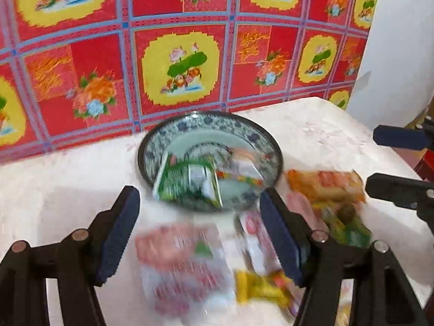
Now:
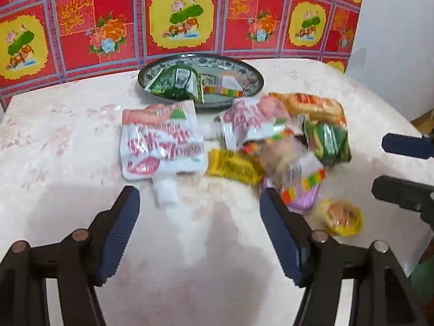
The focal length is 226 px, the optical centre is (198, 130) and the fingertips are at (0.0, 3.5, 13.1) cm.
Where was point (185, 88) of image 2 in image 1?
[200, 190]
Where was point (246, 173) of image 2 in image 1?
[274, 297]
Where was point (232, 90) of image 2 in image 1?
[250, 178]
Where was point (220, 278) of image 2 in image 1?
out of view
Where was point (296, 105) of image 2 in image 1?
[319, 190]
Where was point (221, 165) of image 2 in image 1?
[251, 296]
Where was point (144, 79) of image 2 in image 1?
[145, 158]
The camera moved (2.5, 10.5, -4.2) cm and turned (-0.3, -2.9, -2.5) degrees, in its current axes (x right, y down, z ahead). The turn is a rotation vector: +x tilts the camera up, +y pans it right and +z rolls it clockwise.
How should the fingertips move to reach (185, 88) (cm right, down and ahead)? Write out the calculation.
In image 1: (200, 190)
Lens distortion: small
Corrected for the turn = (200, 190) rotated by (0.3, 2.9, 2.5) degrees = (209, 189)
Shift in y = 189 - 88 = 101 px
Pixels from centre = 189 - 130 = 59 px
Depth = (focal length · move down - pixels from centre · move ahead) / shift = (226 · 10.5 - 59 · (-4.2)) / 101 = (2373 - (-247.8)) / 101 = 2620.8 / 101 = 25.9 cm
Right of the camera = (x - centre x) · depth / focal length = (185 - 198) · 25.9 / 226 = -1.5 cm
Down from the camera = (y - centre y) · depth / focal length = (88 - 130) · 25.9 / 226 = -4.8 cm
Offset = (right, down, depth) - fingertips = (-1.5, -4.8, 25.9) - (0.0, 3.5, 13.1) = (-1.5, -8.3, 12.8) cm
Between the fingers? no
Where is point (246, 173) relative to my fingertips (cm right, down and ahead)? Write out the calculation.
In image 1: (274, 297)
Lens distortion: too large to triangulate
Depth by eye ≈ 18.0 cm
Right of the camera = (x - centre x) · depth / focal length = (246 - 198) · 18.0 / 226 = 3.8 cm
Down from the camera = (y - centre y) · depth / focal length = (173 - 130) · 18.0 / 226 = 3.4 cm
Offset = (right, down, depth) - fingertips = (3.8, 3.4, 18.0) - (0.0, 3.5, 13.1) = (3.8, -0.1, 4.9) cm
Between the fingers? no
